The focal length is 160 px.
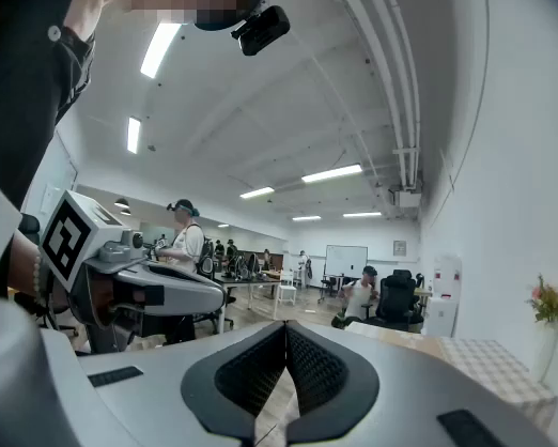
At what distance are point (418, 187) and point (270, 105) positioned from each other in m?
3.48

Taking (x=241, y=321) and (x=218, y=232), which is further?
(x=218, y=232)

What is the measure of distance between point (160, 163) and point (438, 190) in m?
6.97

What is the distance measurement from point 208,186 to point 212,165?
88.8 centimetres

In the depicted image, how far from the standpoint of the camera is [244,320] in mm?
2509

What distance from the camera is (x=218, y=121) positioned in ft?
10.23

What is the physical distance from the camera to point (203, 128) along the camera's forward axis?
3.35 meters

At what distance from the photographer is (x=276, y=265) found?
550.9 cm

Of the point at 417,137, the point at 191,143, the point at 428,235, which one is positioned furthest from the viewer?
the point at 191,143

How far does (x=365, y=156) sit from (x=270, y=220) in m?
3.79

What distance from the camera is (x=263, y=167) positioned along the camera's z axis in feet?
14.57

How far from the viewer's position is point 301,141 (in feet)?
10.86

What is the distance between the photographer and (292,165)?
4.12m

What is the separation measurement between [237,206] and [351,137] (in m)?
4.19

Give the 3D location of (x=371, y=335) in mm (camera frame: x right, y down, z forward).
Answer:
(499, 602, 670)

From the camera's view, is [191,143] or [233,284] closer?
[233,284]

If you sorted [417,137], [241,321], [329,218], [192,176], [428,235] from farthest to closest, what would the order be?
1. [329,218]
2. [192,176]
3. [428,235]
4. [241,321]
5. [417,137]

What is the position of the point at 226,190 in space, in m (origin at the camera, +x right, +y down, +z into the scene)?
(-1.869, -1.164, 5.598)

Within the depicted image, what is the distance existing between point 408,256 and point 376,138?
414.3 cm

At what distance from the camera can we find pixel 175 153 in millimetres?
4259

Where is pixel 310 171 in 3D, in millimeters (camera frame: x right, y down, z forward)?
(831, -1404, 4214)

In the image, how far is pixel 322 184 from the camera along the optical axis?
452.1 cm
